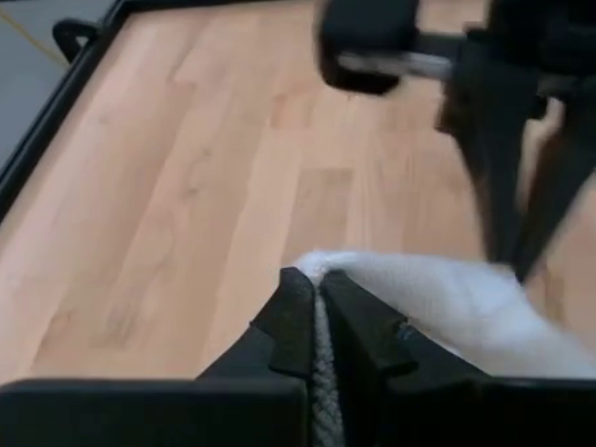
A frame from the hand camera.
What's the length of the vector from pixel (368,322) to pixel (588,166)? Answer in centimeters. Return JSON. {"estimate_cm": 13.2}
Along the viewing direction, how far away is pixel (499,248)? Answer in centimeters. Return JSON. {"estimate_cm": 16.6}
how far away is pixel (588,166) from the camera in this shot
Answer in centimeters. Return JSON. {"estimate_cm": 16.1}
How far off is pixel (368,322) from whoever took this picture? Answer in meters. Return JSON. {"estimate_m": 0.076}
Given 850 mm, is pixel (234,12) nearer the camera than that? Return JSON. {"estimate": true}
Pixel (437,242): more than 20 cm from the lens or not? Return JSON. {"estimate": true}
